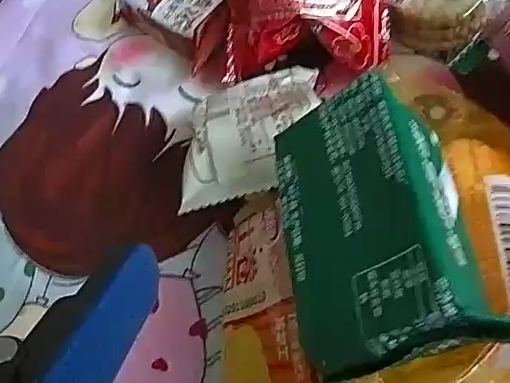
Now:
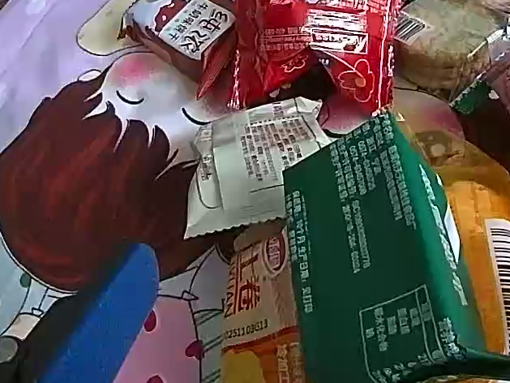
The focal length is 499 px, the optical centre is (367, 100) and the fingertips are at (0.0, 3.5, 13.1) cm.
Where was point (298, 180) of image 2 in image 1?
[289, 145]
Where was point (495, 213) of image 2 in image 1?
[494, 170]
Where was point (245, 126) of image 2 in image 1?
[239, 99]
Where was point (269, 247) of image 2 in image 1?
[265, 218]
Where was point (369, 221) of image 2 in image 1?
[359, 182]
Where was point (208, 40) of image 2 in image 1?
[200, 16]
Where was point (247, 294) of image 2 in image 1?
[245, 268]
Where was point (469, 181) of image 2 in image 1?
[468, 139]
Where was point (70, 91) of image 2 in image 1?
[67, 79]
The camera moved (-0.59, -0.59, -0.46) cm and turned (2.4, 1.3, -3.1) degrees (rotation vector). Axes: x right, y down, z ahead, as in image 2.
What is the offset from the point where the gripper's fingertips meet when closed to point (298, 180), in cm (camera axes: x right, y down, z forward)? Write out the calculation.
Match in image 1: (289, 145)
Lens distortion: small
Without the rotation = (289, 145) rotated by (-2.4, -1.3, 3.1) degrees = (274, 162)
Shift in x = 274 − 298 = -24 px
Pixels from centre = 274 − 367 = -93 px
Depth = (focal length × move right − pixels from centre × move ahead) ÷ shift = (499 × (-0.59) − (-93) × (-0.46)) ÷ (-24) = (-294.41 − 42.78) ÷ (-24) = -337.19 ÷ (-24) = 14.0 cm
Right of the camera = (x − centre x) × depth ÷ focal length = (298 − 367) × 14.0 ÷ 499 = -1.9 cm
Down from the camera = (y − centre y) × depth ÷ focal length = (180 − 100) × 14.0 ÷ 499 = 2.2 cm
From the fingertips = (right, down, depth) − fingertips = (-1.9, 2.2, 14.0) − (0.0, 3.5, 13.1) = (-1.9, -1.3, 0.9) cm
Between the fingers? maybe
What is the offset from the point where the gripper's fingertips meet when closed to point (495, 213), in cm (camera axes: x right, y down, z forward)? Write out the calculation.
Match in image 1: (494, 170)
Lens distortion: small
Without the rotation = (494, 170) rotated by (-2.4, -1.3, 3.1) degrees = (478, 197)
Shift in x = 478 − 495 = -17 px
Pixels from centre = 478 − 367 = 111 px
Depth = (focal length × move right − pixels from centre × move ahead) ÷ shift = (499 × (-0.59) − 111 × (-0.46)) ÷ (-17) = (-294.41 − (-51.06)) ÷ (-17) = -243.35 ÷ (-17) = 14.3 cm
Right of the camera ≈ 3.8 cm
Down from the camera ≈ 3.4 cm
From the fingertips = (right, down, depth) − fingertips = (3.8, 3.4, 14.3) − (0.0, 3.5, 13.1) = (3.8, -0.1, 1.2) cm
Between the fingers? maybe
